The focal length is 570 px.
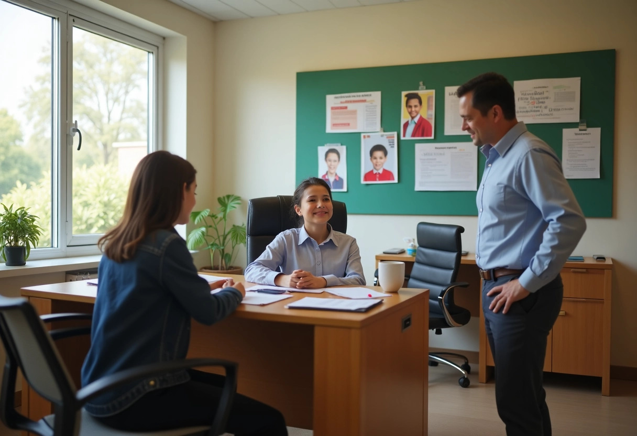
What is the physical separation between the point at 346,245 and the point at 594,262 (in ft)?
5.86

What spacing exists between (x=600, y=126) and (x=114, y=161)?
136 inches

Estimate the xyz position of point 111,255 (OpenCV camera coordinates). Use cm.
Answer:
(-58, 11, 162)

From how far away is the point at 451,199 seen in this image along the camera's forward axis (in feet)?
13.9

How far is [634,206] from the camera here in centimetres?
382

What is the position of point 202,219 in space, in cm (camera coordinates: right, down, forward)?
(-97, 2, 483)

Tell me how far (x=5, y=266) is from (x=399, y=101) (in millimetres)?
2885

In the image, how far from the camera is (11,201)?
3.49 metres

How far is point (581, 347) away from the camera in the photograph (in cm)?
355

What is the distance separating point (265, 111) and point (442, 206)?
1686 mm

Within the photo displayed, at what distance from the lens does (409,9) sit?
14.2 ft

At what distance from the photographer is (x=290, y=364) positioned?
7.69 ft

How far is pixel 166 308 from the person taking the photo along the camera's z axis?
161 cm

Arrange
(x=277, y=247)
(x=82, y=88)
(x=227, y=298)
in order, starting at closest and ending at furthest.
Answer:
(x=227, y=298) < (x=277, y=247) < (x=82, y=88)

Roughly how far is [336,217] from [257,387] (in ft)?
3.28

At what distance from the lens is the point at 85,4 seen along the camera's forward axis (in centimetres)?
390

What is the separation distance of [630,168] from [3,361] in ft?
13.2

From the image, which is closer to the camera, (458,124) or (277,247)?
(277,247)

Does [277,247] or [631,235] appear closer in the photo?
[277,247]

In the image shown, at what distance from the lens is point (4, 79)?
345cm

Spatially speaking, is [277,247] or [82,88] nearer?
[277,247]

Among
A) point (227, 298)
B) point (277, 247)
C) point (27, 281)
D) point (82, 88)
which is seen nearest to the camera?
point (227, 298)

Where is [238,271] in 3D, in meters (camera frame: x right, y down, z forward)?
(-0.66, 0.44, 4.69)
